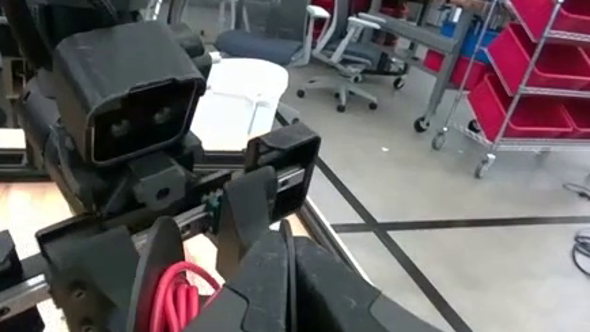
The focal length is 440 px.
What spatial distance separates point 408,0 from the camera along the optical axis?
3785mm

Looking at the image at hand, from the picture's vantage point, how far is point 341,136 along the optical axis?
10.214 feet

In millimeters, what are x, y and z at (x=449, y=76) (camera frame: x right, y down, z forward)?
(1097, -640, 3318)

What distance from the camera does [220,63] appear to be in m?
1.870

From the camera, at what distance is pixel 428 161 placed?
9.859 ft

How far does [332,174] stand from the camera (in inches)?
100.62

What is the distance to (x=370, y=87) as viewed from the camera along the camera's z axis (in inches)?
171.29

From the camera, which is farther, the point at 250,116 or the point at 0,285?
the point at 250,116

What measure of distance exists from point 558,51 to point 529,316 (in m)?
1.801

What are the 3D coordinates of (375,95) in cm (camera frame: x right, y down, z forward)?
(71.9, -63.4, 412.2)

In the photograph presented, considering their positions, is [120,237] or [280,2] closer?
[120,237]

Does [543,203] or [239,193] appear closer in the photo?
[239,193]

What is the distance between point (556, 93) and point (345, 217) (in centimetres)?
167.5

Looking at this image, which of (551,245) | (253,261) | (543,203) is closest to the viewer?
(253,261)

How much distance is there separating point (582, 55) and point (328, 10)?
174.9 centimetres

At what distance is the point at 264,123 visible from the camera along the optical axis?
1.941 m

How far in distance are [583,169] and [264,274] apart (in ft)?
12.987

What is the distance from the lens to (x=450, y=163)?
305.3 centimetres

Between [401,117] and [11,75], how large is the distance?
144.02 inches

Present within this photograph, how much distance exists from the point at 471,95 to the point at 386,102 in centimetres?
101.8

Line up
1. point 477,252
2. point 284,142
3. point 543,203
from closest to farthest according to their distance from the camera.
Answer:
point 284,142 < point 477,252 < point 543,203

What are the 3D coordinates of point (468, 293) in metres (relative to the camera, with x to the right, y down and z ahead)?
(0.692, 0.514, 1.841)

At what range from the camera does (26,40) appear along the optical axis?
18.5 centimetres
